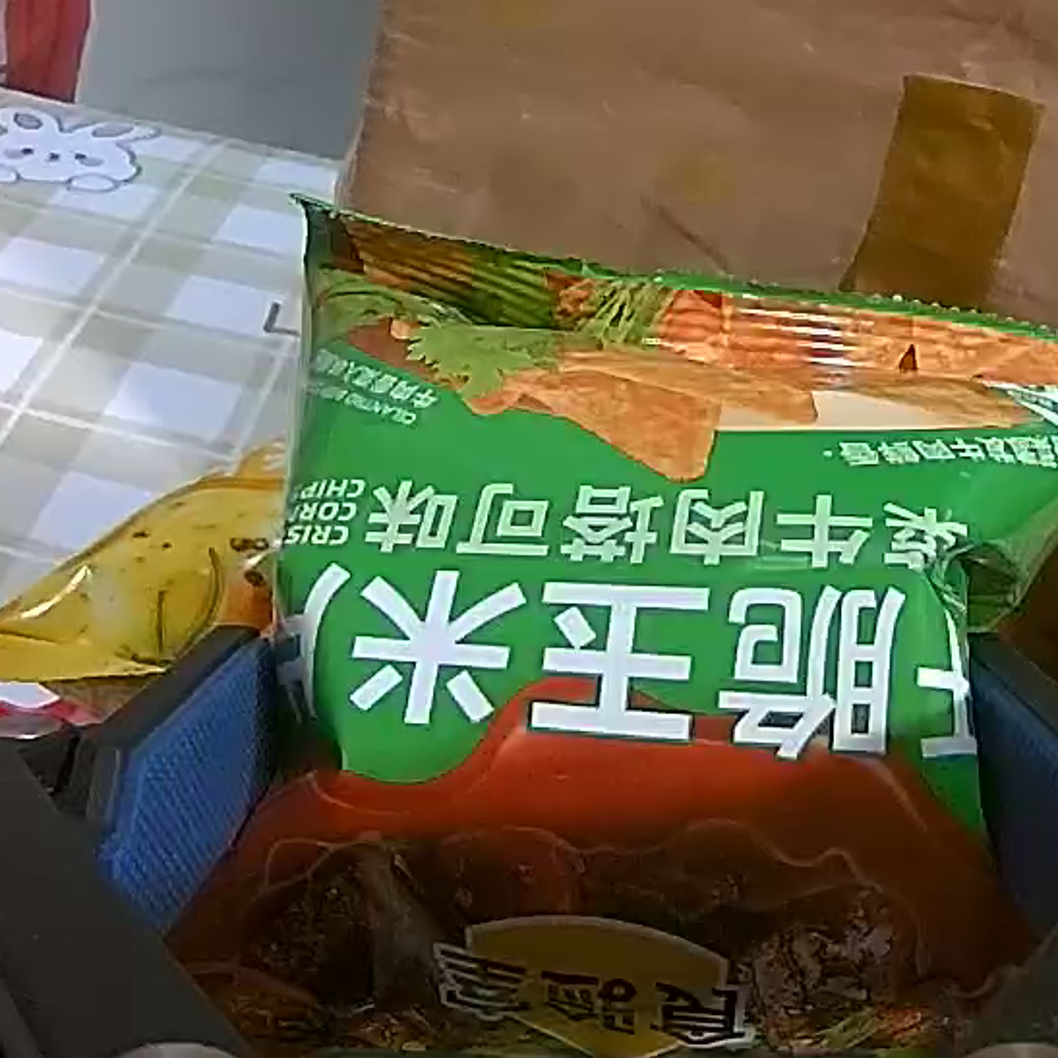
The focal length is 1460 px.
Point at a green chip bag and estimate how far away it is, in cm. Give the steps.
Location: (643, 573)
Edges: (279, 616), (973, 743)
Size in the image = sqrt((973 - 279)^2 + (743 - 616)^2) = 706 px
Real size: about 6.5 cm
Depth = focal length * real size / size in the image = 1460 * 6.5 / 706 = 13.4 cm
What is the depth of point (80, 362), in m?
0.419
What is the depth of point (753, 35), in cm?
27.6
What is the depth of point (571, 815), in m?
0.123
